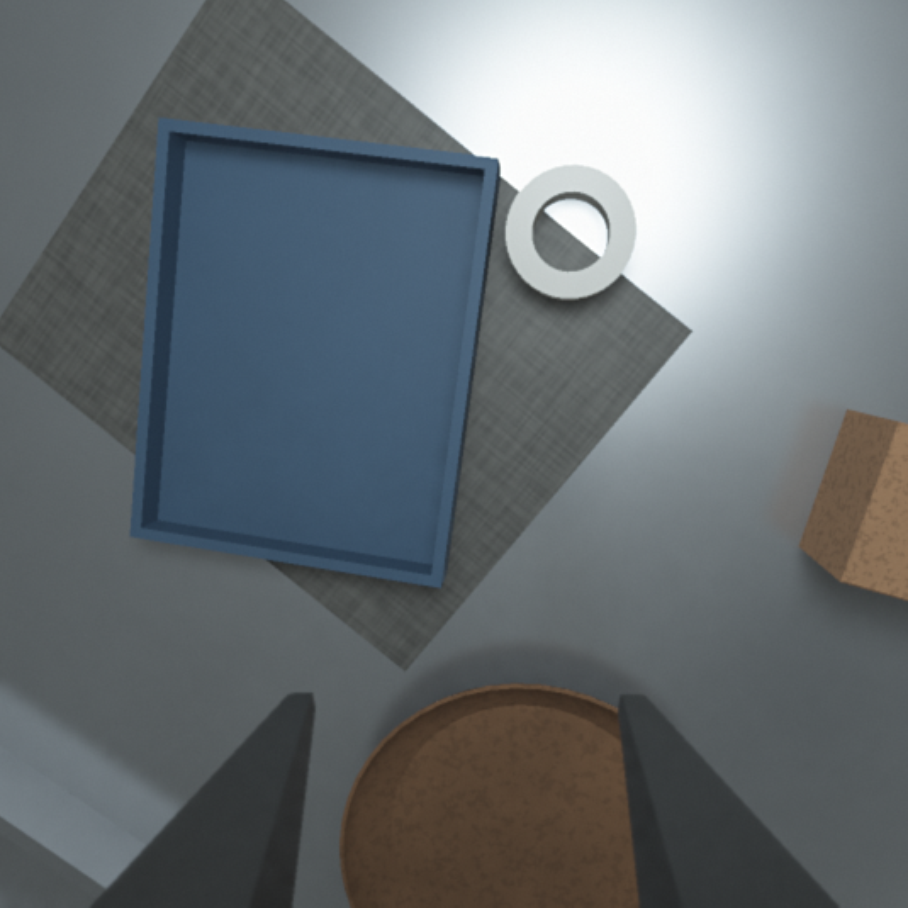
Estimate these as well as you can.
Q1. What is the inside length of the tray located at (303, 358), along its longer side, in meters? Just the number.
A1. 0.173

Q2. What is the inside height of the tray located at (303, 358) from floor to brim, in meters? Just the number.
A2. 0.016

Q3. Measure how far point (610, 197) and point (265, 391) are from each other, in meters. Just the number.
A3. 0.172

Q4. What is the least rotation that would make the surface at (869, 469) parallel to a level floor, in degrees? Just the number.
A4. 90

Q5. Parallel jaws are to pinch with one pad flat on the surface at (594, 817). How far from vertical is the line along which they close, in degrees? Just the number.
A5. 0

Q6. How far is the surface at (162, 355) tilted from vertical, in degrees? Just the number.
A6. 2

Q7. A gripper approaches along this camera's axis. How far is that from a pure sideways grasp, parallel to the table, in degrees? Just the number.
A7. 79

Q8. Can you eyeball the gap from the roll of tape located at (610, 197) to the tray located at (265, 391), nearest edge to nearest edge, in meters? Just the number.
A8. 0.007

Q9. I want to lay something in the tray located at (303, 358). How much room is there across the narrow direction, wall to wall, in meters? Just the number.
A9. 0.134

